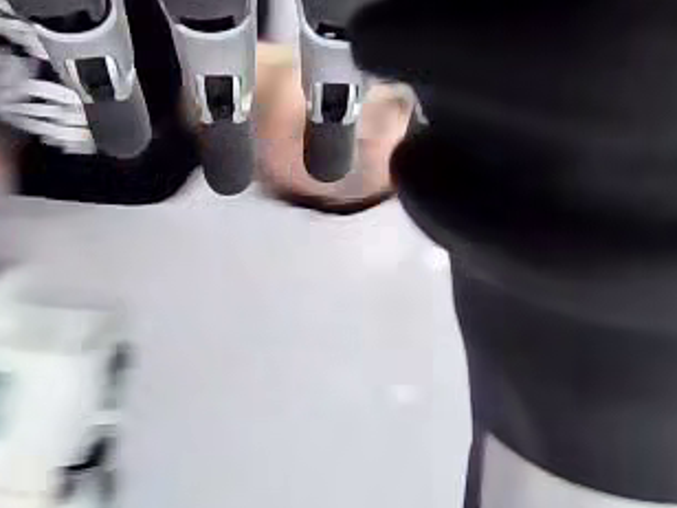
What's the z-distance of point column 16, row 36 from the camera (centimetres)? 66.3 cm
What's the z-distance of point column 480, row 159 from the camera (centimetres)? 7.1 cm
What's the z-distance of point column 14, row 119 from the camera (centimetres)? 74.2 cm
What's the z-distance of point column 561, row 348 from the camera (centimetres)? 7.7 cm
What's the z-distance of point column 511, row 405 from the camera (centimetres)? 8.4 cm
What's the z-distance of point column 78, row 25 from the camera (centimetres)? 12.3 cm
